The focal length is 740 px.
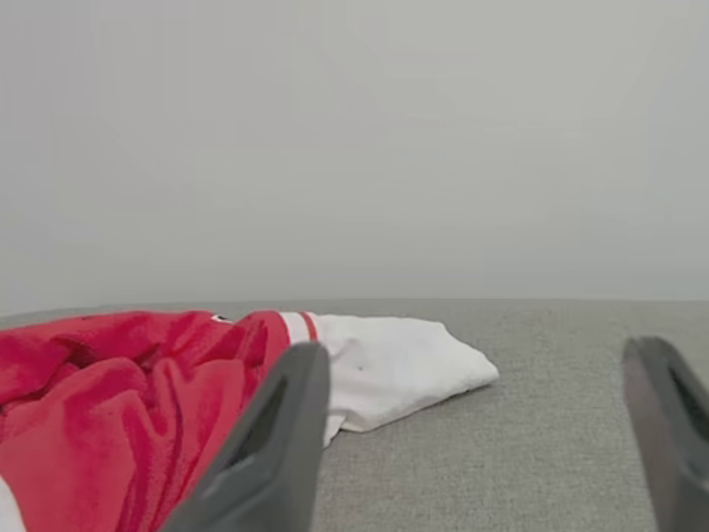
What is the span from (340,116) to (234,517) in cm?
53.9

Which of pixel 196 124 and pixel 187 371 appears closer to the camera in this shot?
pixel 187 371

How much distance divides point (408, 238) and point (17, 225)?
0.319m

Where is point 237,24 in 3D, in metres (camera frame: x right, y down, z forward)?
(-0.086, -0.181, 0.570)

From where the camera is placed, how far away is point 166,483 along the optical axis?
287 millimetres

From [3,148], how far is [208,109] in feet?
0.538

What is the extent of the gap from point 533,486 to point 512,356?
0.339 ft

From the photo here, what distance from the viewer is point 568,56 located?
22.25 inches

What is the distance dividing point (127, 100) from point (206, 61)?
0.070 m

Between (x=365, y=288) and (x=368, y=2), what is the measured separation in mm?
239

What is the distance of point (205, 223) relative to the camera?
640 millimetres

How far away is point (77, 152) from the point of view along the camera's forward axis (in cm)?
62.1

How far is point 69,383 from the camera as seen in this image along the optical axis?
0.329 meters

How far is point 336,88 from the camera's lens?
0.586 m

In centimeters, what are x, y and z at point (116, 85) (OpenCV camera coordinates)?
(-17.8, -13.9, 59.6)

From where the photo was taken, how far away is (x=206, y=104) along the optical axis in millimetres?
598

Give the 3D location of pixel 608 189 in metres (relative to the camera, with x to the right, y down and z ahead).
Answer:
(0.218, -0.066, 0.609)

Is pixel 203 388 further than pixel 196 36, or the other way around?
pixel 196 36

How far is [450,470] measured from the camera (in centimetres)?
32.2

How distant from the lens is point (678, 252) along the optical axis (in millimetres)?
631

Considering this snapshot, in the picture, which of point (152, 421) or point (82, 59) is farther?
point (82, 59)
